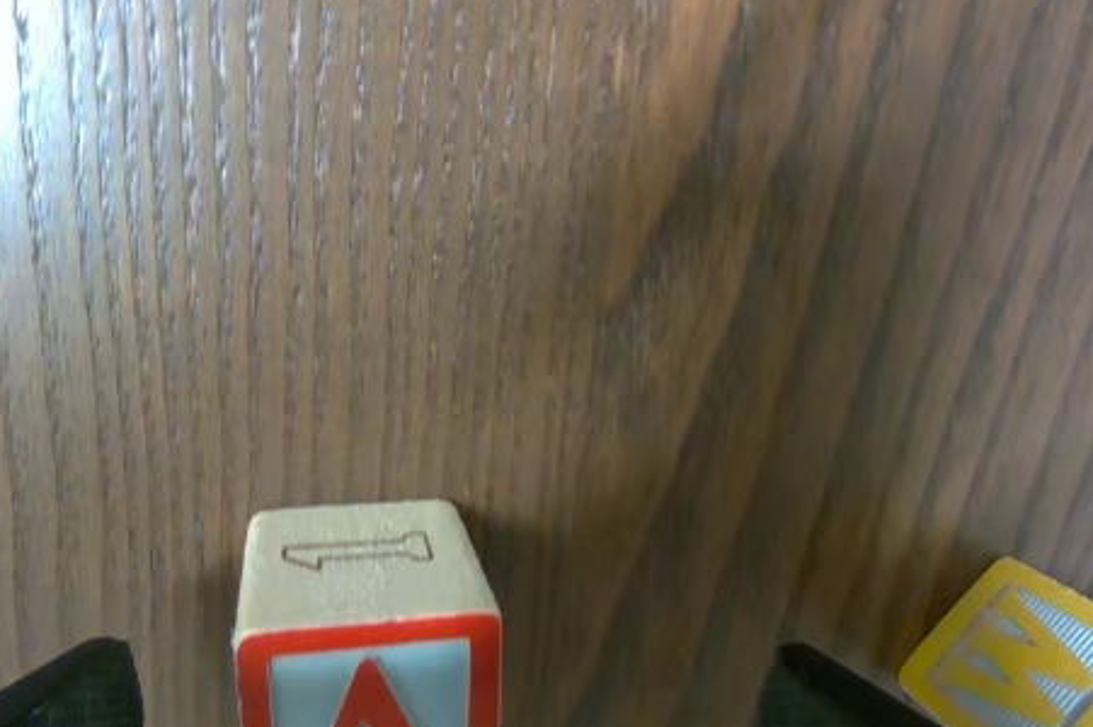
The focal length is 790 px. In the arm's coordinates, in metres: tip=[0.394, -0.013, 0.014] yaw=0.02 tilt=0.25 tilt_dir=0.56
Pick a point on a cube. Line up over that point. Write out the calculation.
Cube: at (369, 614)
Spot straight below the gripper: (434, 684)
Offset right in the picture ≈ -0.008 m
Offset up in the picture ≈ 0.011 m
Picture right, in the arm's axes = (cos(yaw), sin(yaw)) = (cos(0.02), sin(0.02)) = (1.000, 0.020)
Picture up, in the arm's axes = (-sin(yaw), cos(yaw)) = (-0.020, 1.000)
Move = offset right * picture right + offset up * picture up = -0.008 * (1.000, 0.020) + 0.011 * (-0.020, 1.000) = (-0.008, 0.011) m
Target = tip + move = (0.394, -0.013) + (-0.008, 0.011) = (0.386, -0.002) m
Distance to move = sqrt((-0.008)^2 + 0.011^2) = 0.014 m
Lined up to begin with (within 0.02 m)? 0.014 < 0.02, so yes
